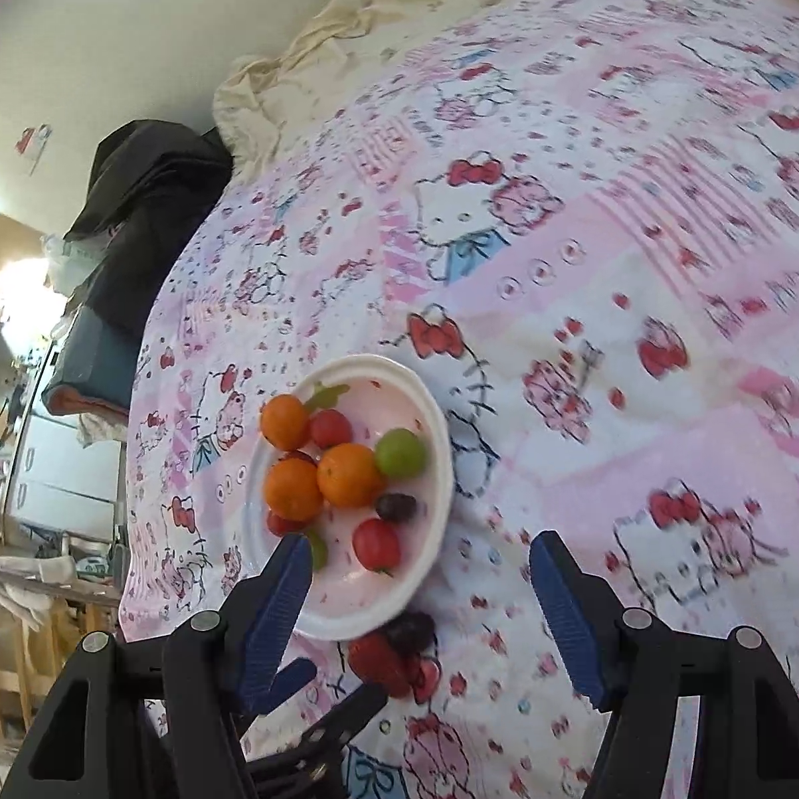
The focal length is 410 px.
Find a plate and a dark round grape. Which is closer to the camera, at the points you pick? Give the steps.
Plate: at (379, 396), depth ≈ 28.7 cm
Dark round grape: at (394, 507), depth ≈ 24.2 cm
Compare the depths: 24.2 < 28.7
Closer: dark round grape
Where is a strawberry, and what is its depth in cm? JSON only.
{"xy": [376, 662], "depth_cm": 20.6}
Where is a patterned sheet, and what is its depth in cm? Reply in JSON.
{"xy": [656, 240], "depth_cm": 17.8}
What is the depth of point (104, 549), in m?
1.87
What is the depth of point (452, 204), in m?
0.29
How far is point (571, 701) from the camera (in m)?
0.15
